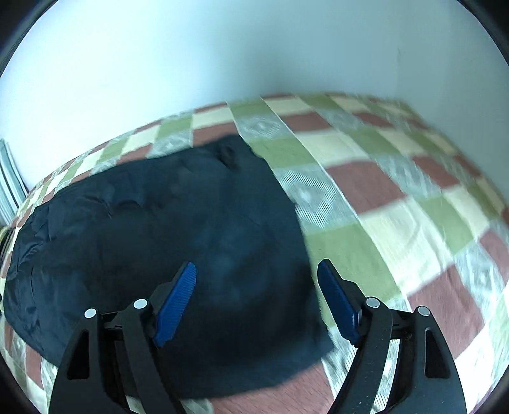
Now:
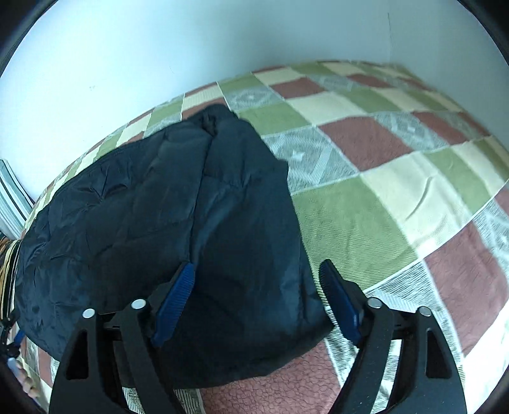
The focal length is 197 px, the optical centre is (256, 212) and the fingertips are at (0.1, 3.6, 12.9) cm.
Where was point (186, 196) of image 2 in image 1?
[206, 226]
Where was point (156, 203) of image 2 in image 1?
[177, 228]
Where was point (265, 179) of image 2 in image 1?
[280, 216]
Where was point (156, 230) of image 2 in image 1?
[176, 255]
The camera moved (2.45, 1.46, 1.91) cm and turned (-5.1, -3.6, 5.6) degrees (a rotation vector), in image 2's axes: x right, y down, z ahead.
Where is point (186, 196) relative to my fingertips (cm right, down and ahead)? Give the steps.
Same point in image 1: (206, 226)
Lens distortion: small
Corrected for the turn = (206, 226) rotated by (5.1, 3.6, -5.6) degrees = (220, 213)
Parallax in x = 220 − 186 = 34 px
Pixels from centre = 220 − 256 = -36 px
Depth = (focal length × move right − pixels from centre × move ahead) / parallax = (197 × 2.45 − (-36) × 1.91) / 34 = (482.65 − (-68.76)) / 34 = 551.41 / 34 = 16.2 cm
Right of the camera ≈ -6.0 cm
Down from the camera ≈ -1.3 cm
Offset = (right, down, depth) − fingertips = (-6.0, -1.3, 16.2) − (0.1, 3.6, 12.9) = (-6.1, -4.9, 3.3) cm
Between the fingers? no
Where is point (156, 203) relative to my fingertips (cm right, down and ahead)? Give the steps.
Same point in image 1: (177, 228)
Lens distortion: too large to triangulate
Depth by eye ≈ 16.5 cm
Right of the camera ≈ -9.2 cm
Down from the camera ≈ -0.9 cm
Offset = (right, down, depth) − fingertips = (-9.2, -0.9, 16.5) − (0.1, 3.6, 12.9) = (-9.3, -4.5, 3.6) cm
Between the fingers? no
